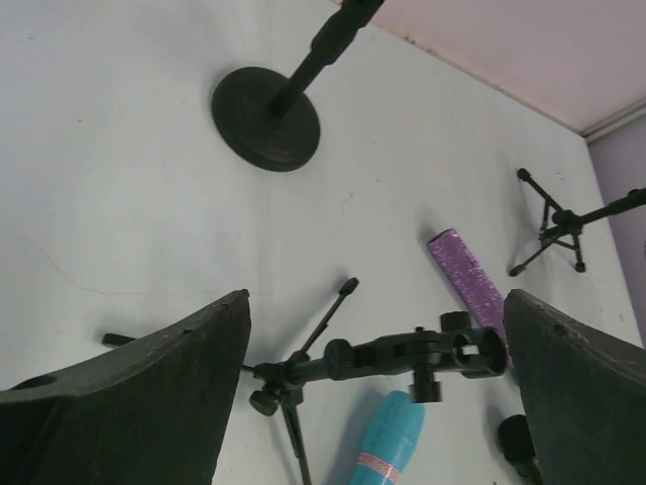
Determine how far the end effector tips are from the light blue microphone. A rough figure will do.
0.25 metres
